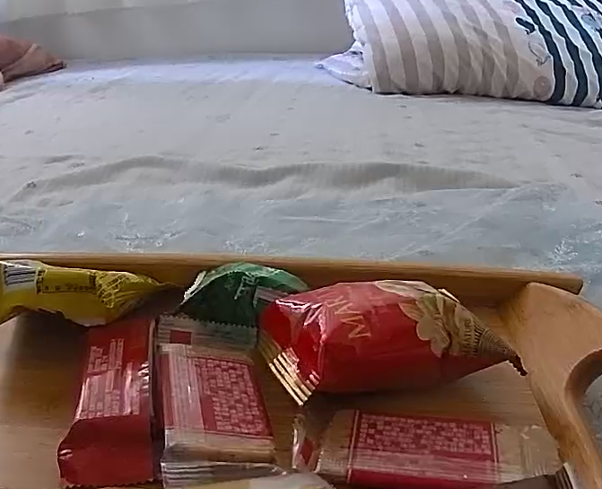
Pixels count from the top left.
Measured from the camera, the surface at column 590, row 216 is 387 mm away.
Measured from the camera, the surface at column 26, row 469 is 187 mm away.
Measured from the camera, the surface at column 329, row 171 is 518 mm away.
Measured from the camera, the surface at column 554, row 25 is 1113 mm away.
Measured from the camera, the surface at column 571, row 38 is 1096 mm away.
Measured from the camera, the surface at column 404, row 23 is 1058 mm away.
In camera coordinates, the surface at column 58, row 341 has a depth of 257 mm.
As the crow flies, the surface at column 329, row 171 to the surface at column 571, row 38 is 808 mm.
